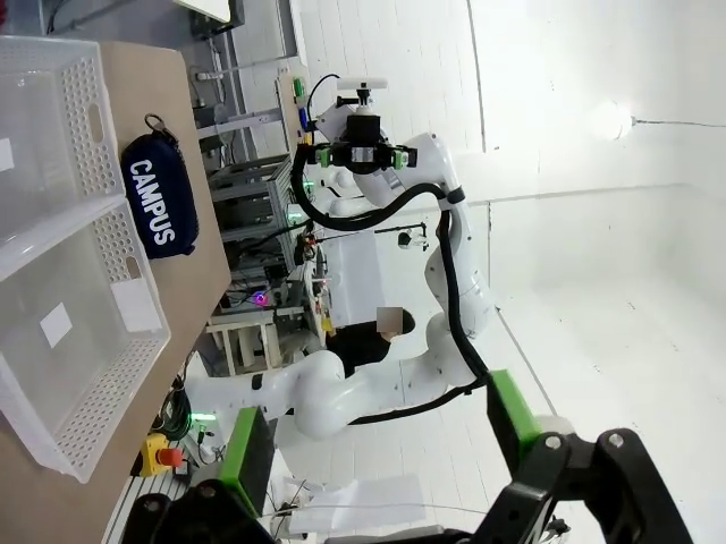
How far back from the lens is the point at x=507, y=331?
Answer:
~4.14m
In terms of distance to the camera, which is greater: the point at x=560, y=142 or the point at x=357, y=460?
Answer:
the point at x=560, y=142
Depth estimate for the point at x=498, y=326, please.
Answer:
~4.24m
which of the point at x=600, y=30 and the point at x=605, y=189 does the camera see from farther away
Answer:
the point at x=605, y=189
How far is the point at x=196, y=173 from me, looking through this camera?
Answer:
~0.87m
